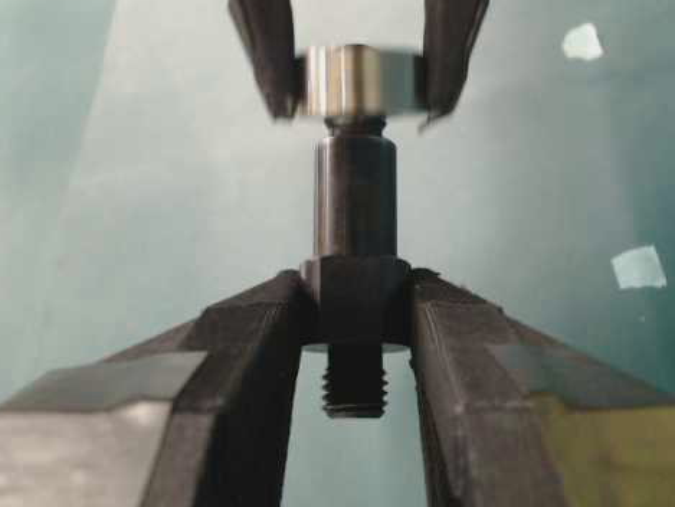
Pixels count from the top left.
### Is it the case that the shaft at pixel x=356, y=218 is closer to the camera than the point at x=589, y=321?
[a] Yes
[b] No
[a]

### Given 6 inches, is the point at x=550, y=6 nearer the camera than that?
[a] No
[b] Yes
[a]

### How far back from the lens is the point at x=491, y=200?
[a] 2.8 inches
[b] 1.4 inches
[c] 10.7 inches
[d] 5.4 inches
[c]

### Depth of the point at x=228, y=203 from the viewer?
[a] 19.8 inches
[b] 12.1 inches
[b]

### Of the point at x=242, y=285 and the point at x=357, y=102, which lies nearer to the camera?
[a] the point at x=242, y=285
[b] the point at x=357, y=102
[b]

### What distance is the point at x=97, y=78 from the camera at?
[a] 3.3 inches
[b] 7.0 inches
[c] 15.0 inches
[c]

